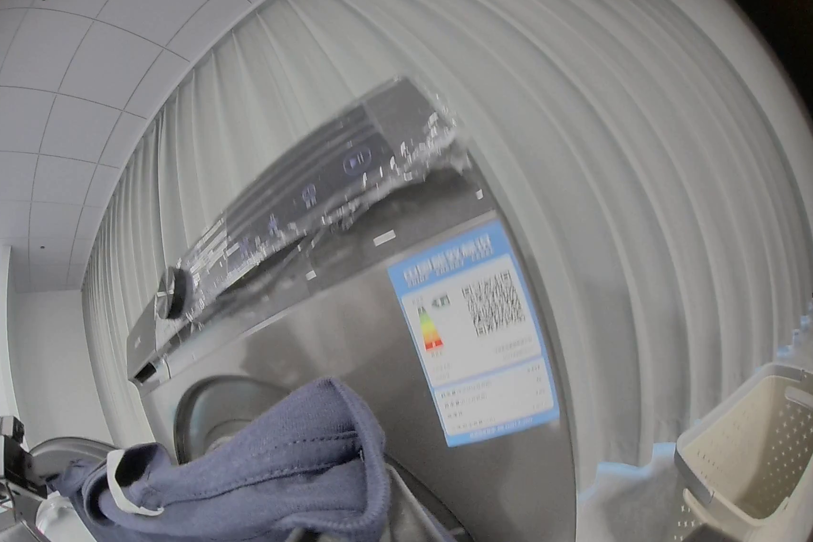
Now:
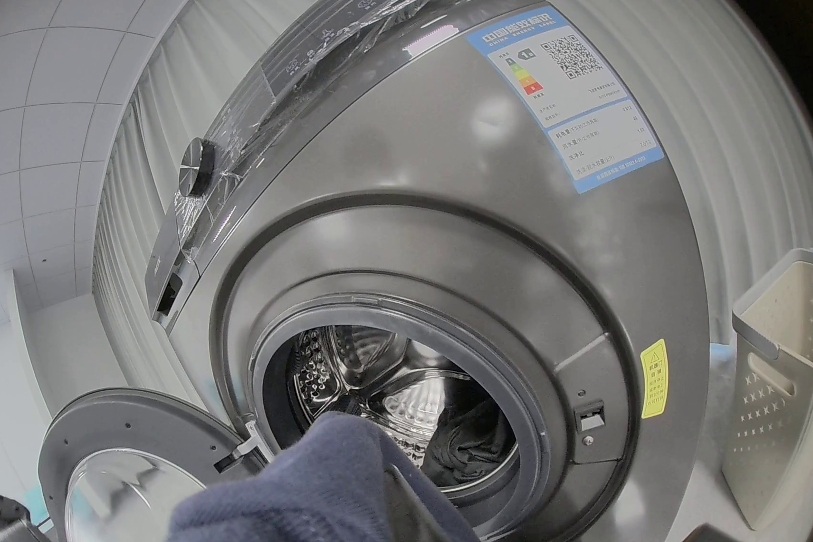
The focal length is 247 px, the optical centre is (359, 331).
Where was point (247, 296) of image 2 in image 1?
[204, 413]
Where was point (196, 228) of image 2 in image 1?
[169, 343]
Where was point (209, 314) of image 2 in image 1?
[175, 408]
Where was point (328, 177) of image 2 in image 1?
[261, 366]
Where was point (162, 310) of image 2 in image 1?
[139, 378]
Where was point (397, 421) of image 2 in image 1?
hidden
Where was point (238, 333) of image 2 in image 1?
[195, 436]
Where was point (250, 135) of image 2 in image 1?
[210, 300]
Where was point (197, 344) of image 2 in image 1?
[163, 422]
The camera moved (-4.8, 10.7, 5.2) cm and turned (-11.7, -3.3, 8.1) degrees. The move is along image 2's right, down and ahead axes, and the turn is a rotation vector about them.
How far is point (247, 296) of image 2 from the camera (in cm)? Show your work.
Match in image 1: (204, 413)
Lens distortion: too large to triangulate
Estimated depth ≈ 24.6 cm
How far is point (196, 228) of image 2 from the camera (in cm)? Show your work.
Match in image 1: (169, 343)
Lens distortion: too large to triangulate
Estimated depth ≈ 23.1 cm
